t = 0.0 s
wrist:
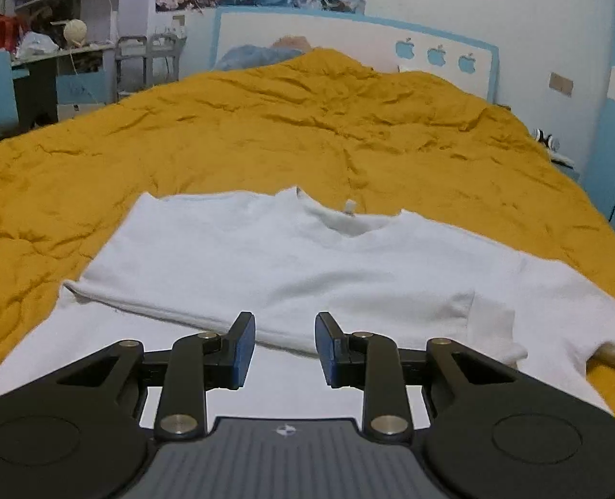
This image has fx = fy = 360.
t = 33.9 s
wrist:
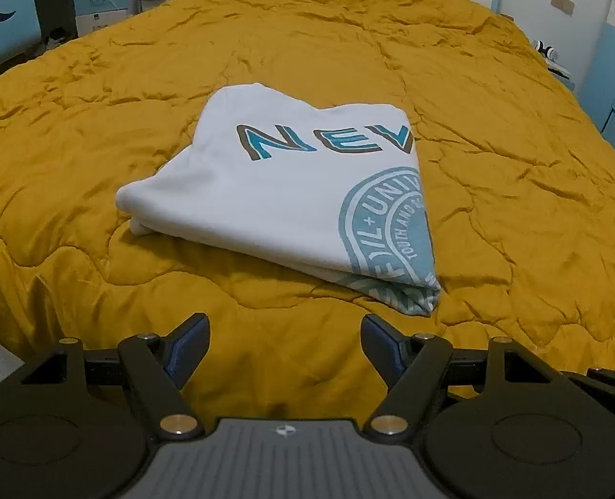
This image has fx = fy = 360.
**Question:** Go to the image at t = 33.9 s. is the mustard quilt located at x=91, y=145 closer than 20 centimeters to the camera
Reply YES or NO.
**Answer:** NO

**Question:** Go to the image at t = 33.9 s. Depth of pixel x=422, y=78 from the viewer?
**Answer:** 63.5 centimeters

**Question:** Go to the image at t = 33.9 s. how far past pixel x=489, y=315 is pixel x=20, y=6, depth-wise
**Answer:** 76.6 centimeters

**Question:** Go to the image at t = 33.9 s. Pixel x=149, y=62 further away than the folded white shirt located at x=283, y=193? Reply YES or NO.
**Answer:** YES

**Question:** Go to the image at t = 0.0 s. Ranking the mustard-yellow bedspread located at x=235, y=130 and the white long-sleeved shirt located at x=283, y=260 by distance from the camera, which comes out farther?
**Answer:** The mustard-yellow bedspread

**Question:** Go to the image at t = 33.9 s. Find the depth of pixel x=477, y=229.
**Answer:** 30.6 centimeters

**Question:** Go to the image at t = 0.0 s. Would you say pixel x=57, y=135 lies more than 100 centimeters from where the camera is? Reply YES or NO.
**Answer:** NO

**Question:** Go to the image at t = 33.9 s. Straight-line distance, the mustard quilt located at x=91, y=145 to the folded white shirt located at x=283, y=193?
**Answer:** 23.1 centimeters

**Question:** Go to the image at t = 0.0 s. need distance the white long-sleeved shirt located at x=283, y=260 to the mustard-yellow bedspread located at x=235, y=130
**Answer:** 60.4 centimeters

